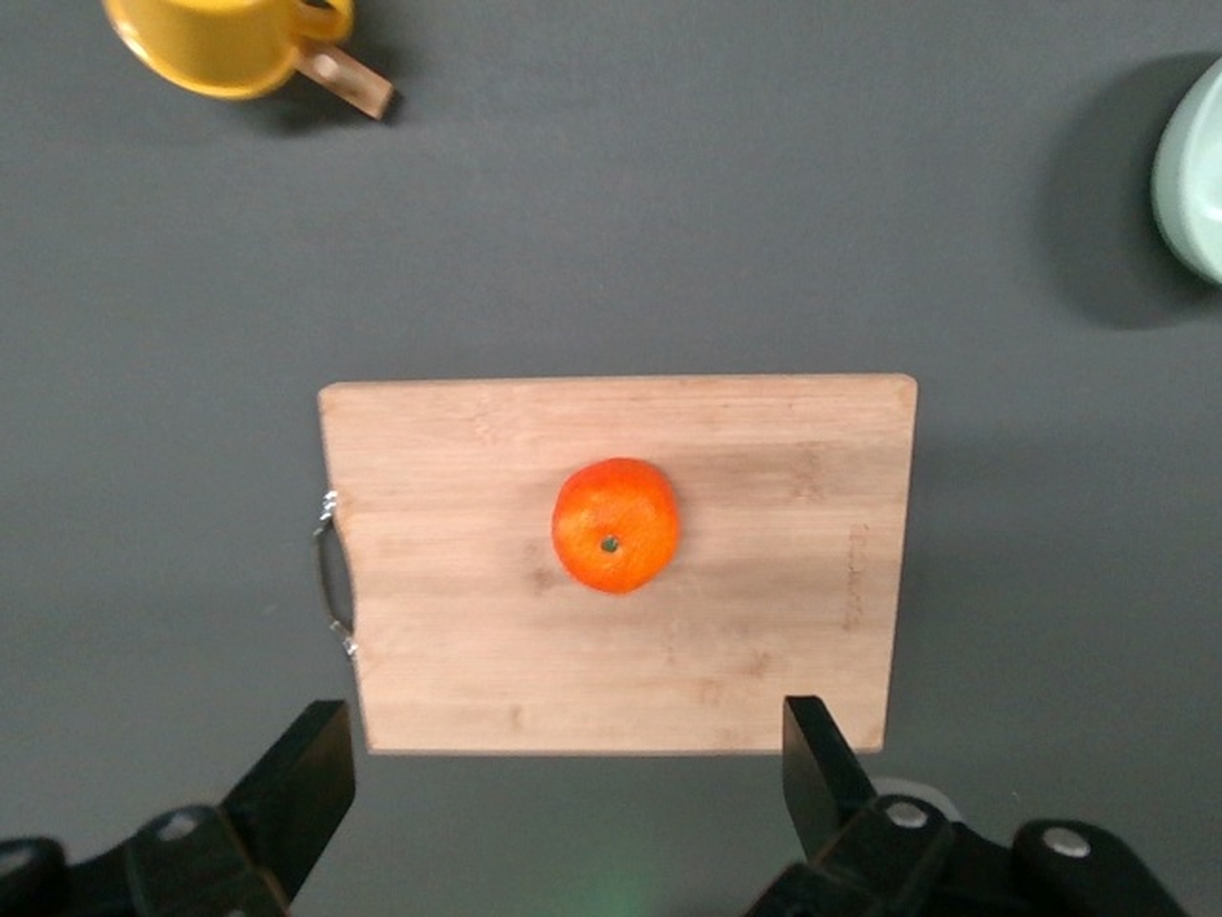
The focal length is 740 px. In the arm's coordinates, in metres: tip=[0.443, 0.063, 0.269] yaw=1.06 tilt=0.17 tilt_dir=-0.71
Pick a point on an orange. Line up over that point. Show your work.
Orange: pixel (617, 514)
Going straight down, the gripper lands at: (610, 478)
Gap right in the image ≈ 0.004 m
Gap up in the image ≈ -0.015 m
Image right, in the arm's axes = (cos(yaw), sin(yaw)) = (cos(1.06), sin(1.06)) = (0.489, 0.872)
Image up, in the arm's axes = (-sin(yaw), cos(yaw)) = (-0.872, 0.489)
Move = gap right * image right + gap up * image up = 0.004 * (0.489, 0.872) + (-0.015) * (-0.872, 0.489) = (0.015, -0.004) m
New position = tip + move = (0.443, 0.063) + (0.015, -0.004) = (0.458, 0.059) m
Distance to move = sqrt(0.015^2 + (-0.004)^2) = 0.016 m
Already lined up (within 0.02 m)? 0.016 < 0.02, so yes
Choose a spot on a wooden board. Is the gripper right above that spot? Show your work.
Wooden board: pixel (485, 650)
Going straight down, the gripper lands at: (610, 478)
Gap right in the image ≈ -0.082 m
Gap up in the image ≈ -0.122 m
Image right, in the arm's axes = (cos(yaw), sin(yaw)) = (cos(1.06), sin(1.06)) = (0.489, 0.872)
Image up, in the arm's axes = (-sin(yaw), cos(yaw)) = (-0.872, 0.489)
Move = gap right * image right + gap up * image up = -0.082 * (0.489, 0.872) + (-0.122) * (-0.872, 0.489) = (0.066, -0.131) m
New position = tip + move = (0.443, 0.063) + (0.066, -0.131) = (0.509, -0.068) m
Distance to move = sqrt(0.066^2 + (-0.131)^2) = 0.147 m
Lined up (within 0.02 m)? 0.147 >= 0.02, so no
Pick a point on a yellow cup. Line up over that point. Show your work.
Yellow cup: pixel (226, 48)
Going straight down, the gripper lands at: (610, 478)
Gap right in the image ≈ -0.154 m
Gap up in the image ≈ 0.196 m
Image right, in the arm's axes = (cos(yaw), sin(yaw)) = (cos(1.06), sin(1.06)) = (0.489, 0.872)
Image up, in the arm's axes = (-sin(yaw), cos(yaw)) = (-0.872, 0.489)
Move = gap right * image right + gap up * image up = -0.154 * (0.489, 0.872) + 0.196 * (-0.872, 0.489) = (-0.246, -0.038) m
New position = tip + move = (0.443, 0.063) + (-0.246, -0.038) = (0.197, 0.025) m
Distance to move = sqrt((-0.246)^2 + (-0.038)^2) = 0.249 m
Already lined up (within 0.02 m)? 0.249 >= 0.02, so no
